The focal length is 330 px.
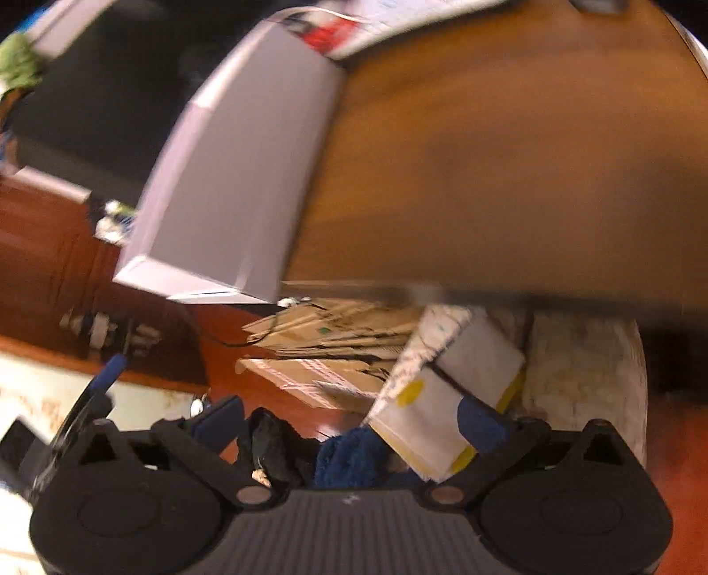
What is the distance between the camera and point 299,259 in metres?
0.25

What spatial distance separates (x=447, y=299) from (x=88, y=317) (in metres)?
2.28

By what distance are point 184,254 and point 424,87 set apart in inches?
8.77

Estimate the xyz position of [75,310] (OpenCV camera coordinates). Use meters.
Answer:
(-1.798, -0.076, 1.567)

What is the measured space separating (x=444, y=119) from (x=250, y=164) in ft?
0.49

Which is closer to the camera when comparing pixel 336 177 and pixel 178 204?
pixel 178 204

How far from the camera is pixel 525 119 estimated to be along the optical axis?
149mm

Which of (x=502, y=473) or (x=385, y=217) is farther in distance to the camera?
(x=385, y=217)

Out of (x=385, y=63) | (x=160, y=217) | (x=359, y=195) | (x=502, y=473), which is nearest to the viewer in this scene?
(x=502, y=473)

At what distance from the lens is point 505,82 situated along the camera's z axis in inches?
6.35

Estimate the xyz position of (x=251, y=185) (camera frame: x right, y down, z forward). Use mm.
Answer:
(-78, -105, 232)

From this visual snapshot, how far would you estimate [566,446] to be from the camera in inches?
2.78

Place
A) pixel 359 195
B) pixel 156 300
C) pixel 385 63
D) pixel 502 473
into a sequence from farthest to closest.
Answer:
pixel 156 300 > pixel 385 63 > pixel 359 195 > pixel 502 473

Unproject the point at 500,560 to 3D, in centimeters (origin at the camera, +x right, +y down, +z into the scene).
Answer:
(2.2, 3.6, 3.7)

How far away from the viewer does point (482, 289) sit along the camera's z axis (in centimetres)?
15.2

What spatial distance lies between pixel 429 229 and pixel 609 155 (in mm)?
114

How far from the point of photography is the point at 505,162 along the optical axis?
6.07 inches

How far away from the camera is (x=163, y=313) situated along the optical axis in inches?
79.27

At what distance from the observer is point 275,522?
4.8cm

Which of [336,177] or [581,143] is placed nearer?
[581,143]

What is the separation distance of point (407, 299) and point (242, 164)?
0.16 m

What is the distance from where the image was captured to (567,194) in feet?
0.42

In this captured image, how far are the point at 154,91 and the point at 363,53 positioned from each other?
36.0cm
